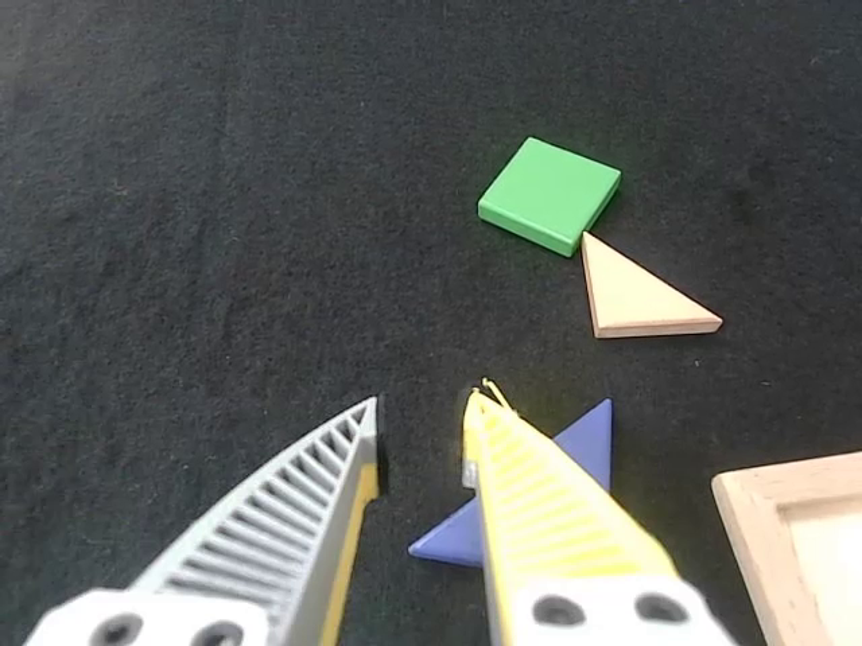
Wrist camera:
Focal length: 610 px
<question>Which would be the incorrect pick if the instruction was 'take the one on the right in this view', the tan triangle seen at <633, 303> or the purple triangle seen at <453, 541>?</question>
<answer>The purple triangle</answer>
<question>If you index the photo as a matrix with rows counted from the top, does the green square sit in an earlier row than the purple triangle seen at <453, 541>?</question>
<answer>Yes</answer>
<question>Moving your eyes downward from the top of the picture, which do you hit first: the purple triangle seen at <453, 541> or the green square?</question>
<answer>The green square</answer>
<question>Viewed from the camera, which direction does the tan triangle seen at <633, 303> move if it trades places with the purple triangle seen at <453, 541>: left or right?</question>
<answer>Left</answer>
